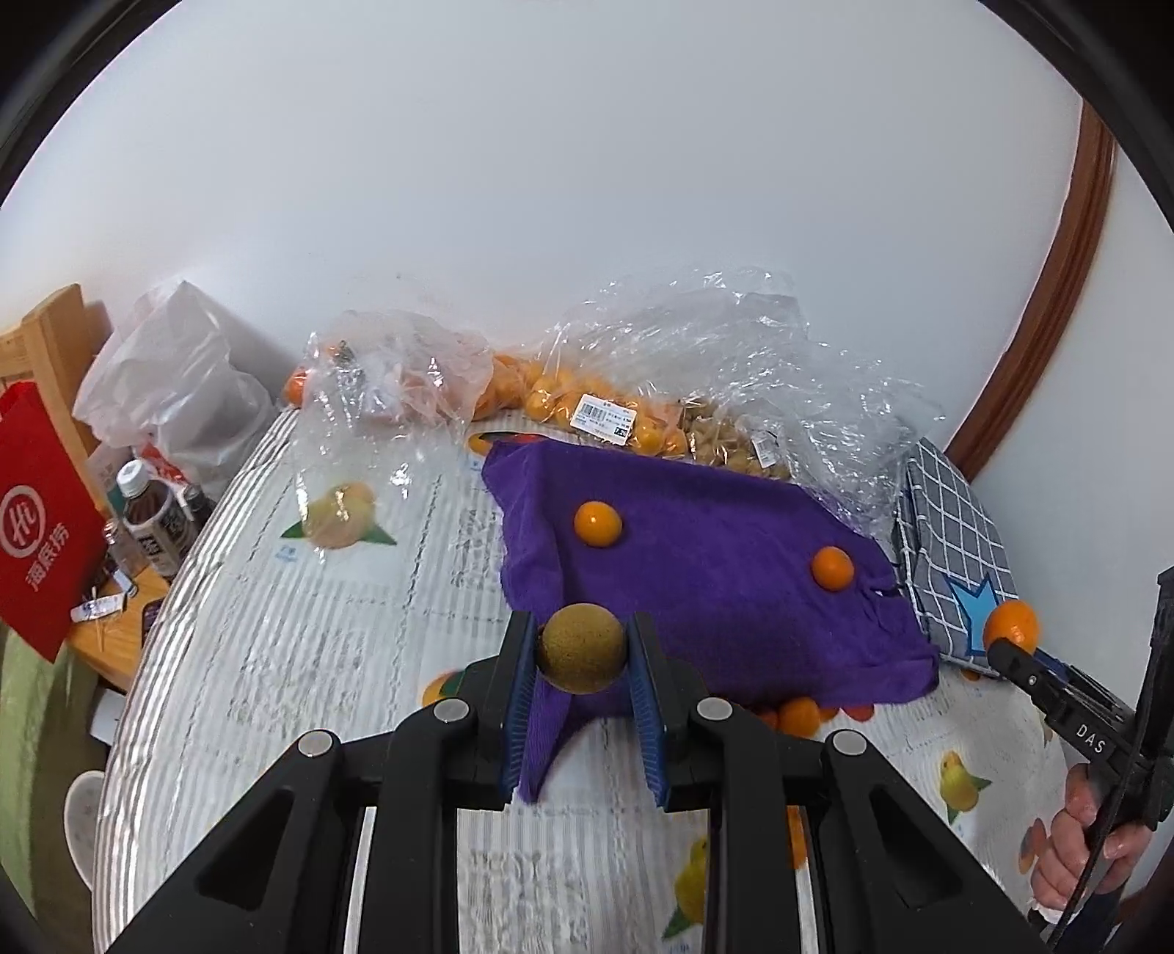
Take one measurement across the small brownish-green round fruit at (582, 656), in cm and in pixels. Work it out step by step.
Real size: about 2.4 cm
Opposite edges: (582, 603), (582, 695)
Apparent size = 695 - 603 = 92 px
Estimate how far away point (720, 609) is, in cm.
31.9
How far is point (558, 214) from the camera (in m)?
0.386
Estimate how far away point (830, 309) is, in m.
0.456
